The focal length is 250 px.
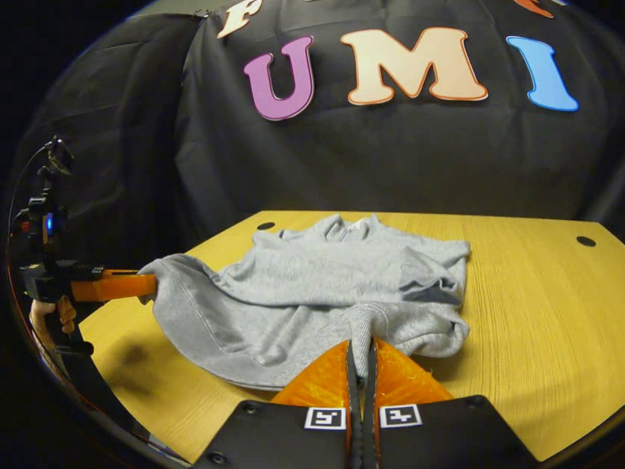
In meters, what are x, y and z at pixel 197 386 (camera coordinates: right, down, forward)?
(-0.161, 0.212, 0.217)

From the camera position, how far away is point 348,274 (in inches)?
14.56

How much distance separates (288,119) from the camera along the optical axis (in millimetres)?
646

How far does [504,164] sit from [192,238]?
47.38 inches

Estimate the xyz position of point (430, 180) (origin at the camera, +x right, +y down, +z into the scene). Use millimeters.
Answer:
(302, -163, 559)

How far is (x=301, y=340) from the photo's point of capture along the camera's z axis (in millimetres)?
277

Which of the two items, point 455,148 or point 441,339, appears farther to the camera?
point 455,148

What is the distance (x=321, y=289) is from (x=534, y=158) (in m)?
0.631

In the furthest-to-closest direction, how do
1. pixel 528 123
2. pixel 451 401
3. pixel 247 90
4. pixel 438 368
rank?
pixel 247 90 > pixel 528 123 > pixel 438 368 > pixel 451 401

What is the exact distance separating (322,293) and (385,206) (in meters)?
0.413

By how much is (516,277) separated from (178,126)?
116.8cm

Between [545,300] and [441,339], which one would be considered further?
[545,300]

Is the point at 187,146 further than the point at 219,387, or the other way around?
the point at 187,146

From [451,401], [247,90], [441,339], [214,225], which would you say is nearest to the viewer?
[451,401]

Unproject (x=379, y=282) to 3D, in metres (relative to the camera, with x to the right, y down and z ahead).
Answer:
(0.096, 0.080, 0.334)

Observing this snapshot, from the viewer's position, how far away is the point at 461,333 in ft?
0.548

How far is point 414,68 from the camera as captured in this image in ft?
1.389

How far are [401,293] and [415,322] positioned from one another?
131 mm

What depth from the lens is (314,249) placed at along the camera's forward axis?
46.7 cm

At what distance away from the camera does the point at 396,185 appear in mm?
610

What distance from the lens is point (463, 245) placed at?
0.386 meters

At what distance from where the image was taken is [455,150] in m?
0.489

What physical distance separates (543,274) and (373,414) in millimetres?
422
